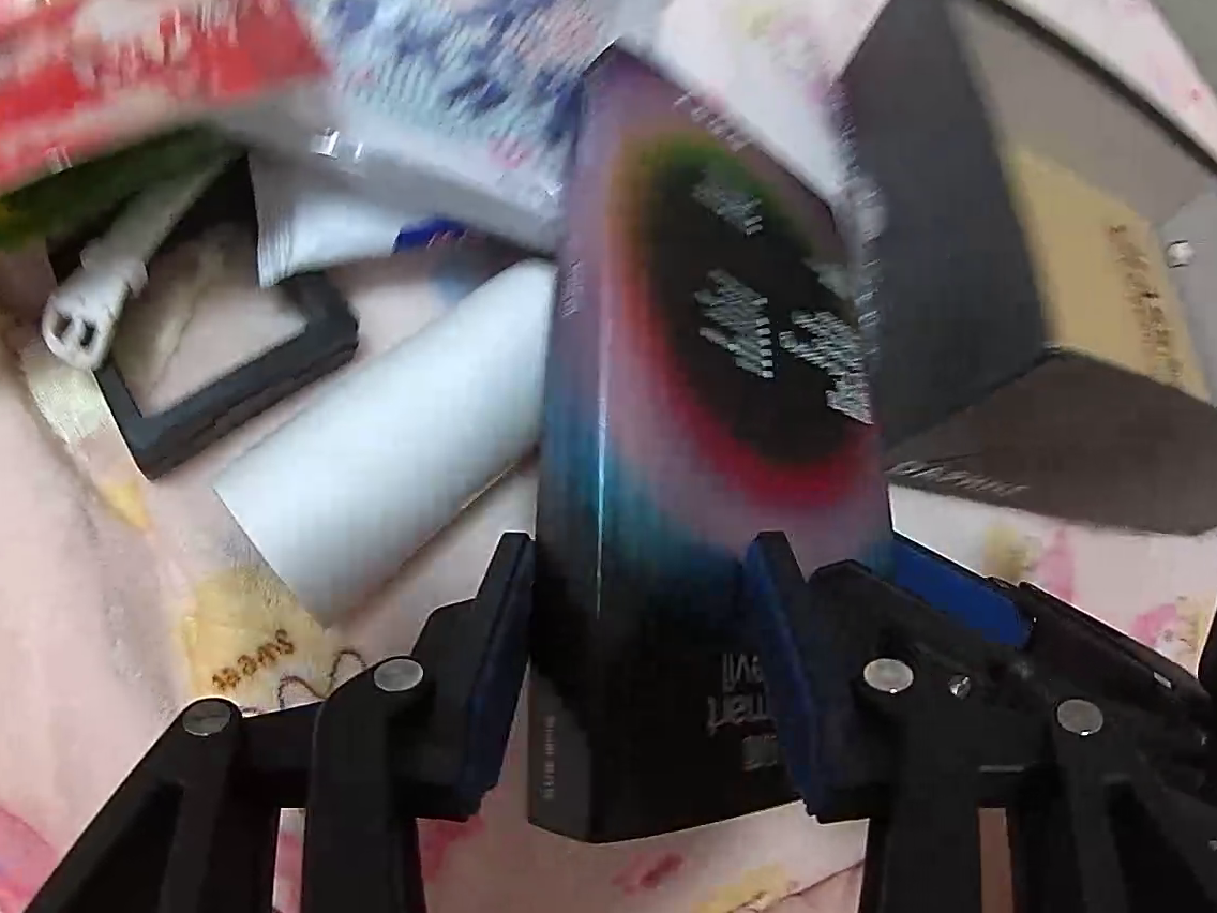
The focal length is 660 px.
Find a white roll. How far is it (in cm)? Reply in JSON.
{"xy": [427, 422], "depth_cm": 14.0}
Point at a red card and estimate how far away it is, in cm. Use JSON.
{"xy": [196, 20], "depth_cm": 11.6}
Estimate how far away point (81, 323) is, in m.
0.112
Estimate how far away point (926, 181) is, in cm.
23.4
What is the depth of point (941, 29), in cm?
23.4
